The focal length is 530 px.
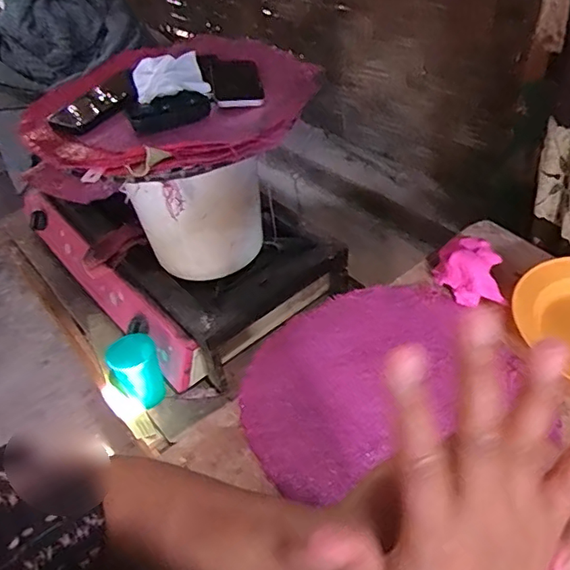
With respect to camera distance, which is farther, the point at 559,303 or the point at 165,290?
the point at 165,290

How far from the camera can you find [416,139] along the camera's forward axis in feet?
3.615

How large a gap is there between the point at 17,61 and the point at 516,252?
891 millimetres

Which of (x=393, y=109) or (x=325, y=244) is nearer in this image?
(x=325, y=244)

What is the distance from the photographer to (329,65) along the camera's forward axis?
3.820 feet

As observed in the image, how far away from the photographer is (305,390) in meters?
0.647

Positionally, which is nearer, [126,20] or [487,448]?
[487,448]

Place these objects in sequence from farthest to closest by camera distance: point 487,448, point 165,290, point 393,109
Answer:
point 393,109 > point 165,290 > point 487,448

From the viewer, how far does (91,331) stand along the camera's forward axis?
1082 millimetres

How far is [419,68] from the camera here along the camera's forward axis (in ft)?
3.285

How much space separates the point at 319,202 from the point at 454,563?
3.626 ft

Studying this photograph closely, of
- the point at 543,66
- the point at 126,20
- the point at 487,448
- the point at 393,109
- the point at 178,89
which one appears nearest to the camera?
the point at 487,448

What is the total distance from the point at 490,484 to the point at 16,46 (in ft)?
3.326

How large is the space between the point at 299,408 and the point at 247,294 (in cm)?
30.1

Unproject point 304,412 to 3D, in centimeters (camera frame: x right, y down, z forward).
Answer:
(2.4, 15.3, 62.8)

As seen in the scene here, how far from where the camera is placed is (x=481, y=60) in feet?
2.955

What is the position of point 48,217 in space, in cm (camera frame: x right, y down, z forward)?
(-51.7, -14.8, 114.8)

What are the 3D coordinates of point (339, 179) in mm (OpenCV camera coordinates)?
(123, -239, 1191)

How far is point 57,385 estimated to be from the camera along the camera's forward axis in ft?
6.281

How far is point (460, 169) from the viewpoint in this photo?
41.03 inches

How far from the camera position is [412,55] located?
3.265 ft

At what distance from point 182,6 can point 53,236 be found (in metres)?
0.807

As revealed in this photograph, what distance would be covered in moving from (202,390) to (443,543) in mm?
743
